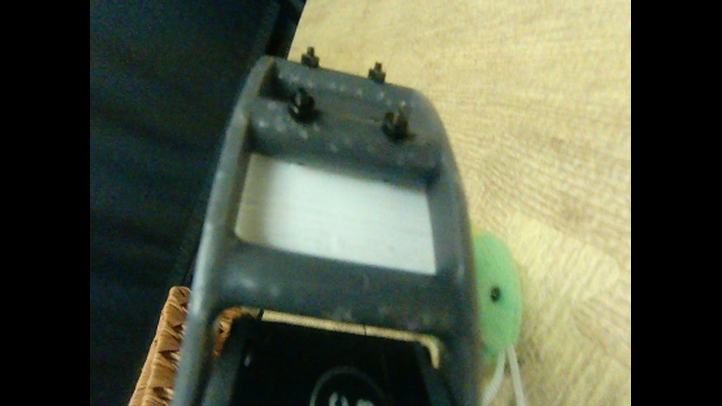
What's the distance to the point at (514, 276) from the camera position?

About 13.0 cm.

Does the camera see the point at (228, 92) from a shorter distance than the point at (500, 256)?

No.

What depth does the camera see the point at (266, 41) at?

About 47.4 cm.

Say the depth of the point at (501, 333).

About 12.6 cm.

